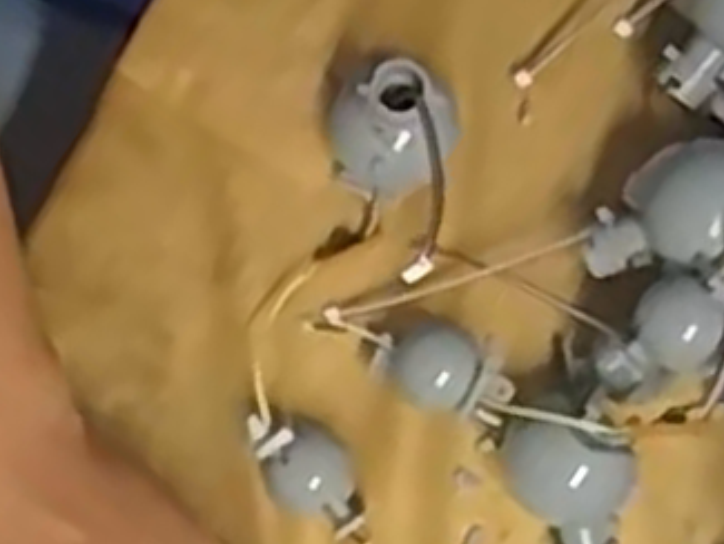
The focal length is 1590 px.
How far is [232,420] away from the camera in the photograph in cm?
45.4

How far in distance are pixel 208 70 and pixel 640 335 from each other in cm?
15.1

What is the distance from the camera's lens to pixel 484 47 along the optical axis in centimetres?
48.6

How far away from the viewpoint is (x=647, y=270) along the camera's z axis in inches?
17.59

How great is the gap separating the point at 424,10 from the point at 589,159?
0.07 metres

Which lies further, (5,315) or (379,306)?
(379,306)

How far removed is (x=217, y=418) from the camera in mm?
454

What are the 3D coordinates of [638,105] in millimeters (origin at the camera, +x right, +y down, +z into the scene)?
(85, -51, 491)

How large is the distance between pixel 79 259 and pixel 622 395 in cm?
16.1

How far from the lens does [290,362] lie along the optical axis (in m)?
0.46

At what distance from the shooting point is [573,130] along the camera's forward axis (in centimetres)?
48.7

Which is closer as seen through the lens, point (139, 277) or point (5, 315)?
point (5, 315)

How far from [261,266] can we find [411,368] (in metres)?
0.05

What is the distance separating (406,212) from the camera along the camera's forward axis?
1.542 ft

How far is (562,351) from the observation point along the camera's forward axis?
1.525 ft

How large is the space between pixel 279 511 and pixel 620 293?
0.11 m

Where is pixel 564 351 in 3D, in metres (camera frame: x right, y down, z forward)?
(0.059, 0.023, 0.465)

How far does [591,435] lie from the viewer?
43.1 centimetres

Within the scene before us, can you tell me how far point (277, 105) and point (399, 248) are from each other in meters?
0.06

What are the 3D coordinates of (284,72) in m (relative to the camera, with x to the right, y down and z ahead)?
(-0.024, -0.060, 0.479)
